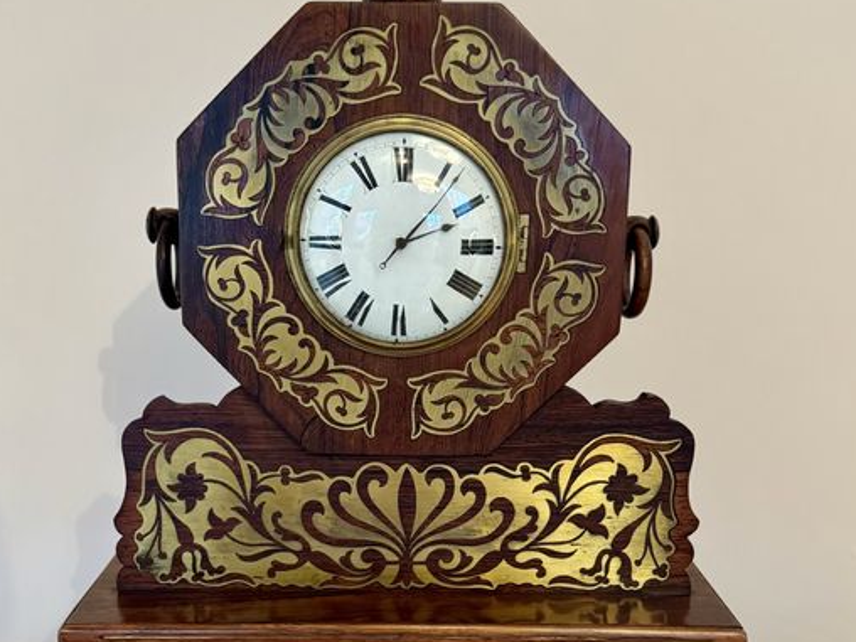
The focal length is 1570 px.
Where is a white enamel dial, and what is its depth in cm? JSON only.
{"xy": [401, 238], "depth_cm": 66.0}
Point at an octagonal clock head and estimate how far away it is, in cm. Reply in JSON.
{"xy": [400, 226], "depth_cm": 65.9}
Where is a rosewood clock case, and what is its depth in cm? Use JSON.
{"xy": [405, 529], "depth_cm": 68.3}
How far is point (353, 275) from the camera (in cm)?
66.6
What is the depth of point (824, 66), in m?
0.886
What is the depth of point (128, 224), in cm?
90.9
